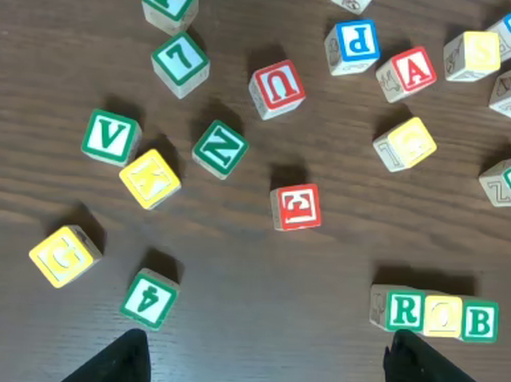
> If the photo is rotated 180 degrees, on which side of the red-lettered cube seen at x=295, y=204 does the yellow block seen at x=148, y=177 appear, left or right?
right
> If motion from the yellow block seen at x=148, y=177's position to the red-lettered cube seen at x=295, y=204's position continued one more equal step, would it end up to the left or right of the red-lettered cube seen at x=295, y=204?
right
